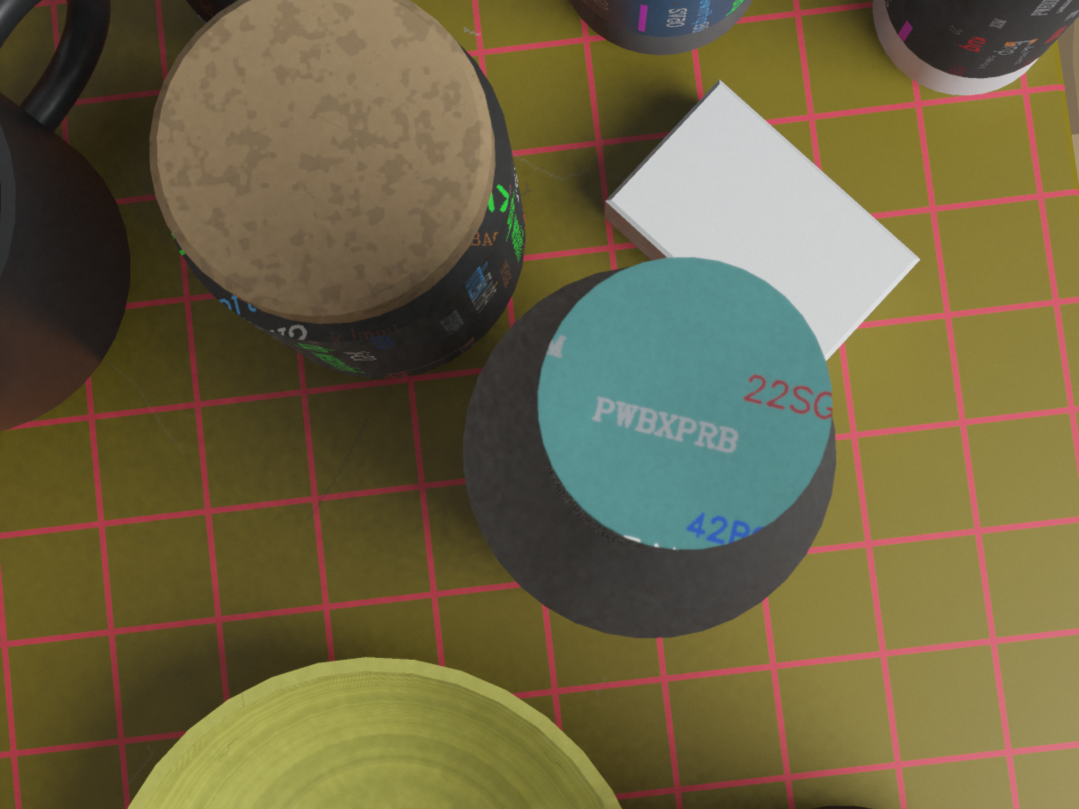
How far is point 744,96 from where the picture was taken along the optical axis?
0.398 m

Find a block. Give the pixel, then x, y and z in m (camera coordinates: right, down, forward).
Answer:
(760, 216), at (0.052, -0.045, 0.373)

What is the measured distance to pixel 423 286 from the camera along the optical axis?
0.302 m

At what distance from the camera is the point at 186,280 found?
0.398m

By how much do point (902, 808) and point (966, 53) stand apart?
0.592ft

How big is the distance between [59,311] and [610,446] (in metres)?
0.227

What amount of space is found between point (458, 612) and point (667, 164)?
0.395ft

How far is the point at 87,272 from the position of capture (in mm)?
366

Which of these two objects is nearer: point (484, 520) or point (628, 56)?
point (484, 520)

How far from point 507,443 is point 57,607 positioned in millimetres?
204

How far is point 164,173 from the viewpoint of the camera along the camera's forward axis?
298 mm

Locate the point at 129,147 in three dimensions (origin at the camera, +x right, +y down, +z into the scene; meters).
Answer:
(-0.104, -0.065, 0.402)

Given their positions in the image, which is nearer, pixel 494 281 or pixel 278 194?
pixel 278 194

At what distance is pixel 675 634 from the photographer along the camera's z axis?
250mm

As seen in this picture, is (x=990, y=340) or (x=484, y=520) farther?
(x=990, y=340)

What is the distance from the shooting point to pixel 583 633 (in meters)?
0.388

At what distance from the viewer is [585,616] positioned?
0.809 ft

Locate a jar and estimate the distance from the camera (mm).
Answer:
(342, 181), 297 mm

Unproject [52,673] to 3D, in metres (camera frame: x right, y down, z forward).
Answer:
(-0.121, 0.067, 0.391)
